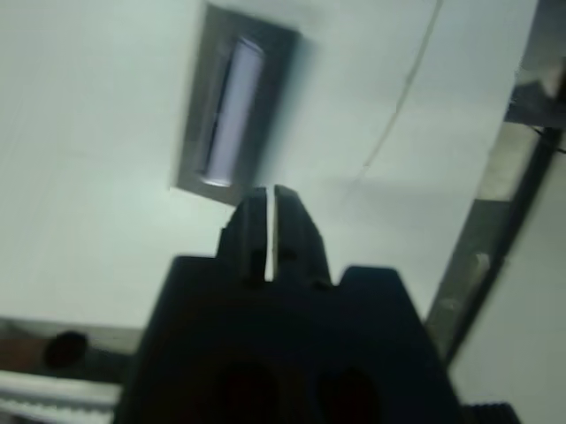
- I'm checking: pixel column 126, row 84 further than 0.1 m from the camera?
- yes
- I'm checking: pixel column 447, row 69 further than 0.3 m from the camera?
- no
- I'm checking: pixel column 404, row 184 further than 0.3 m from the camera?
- no
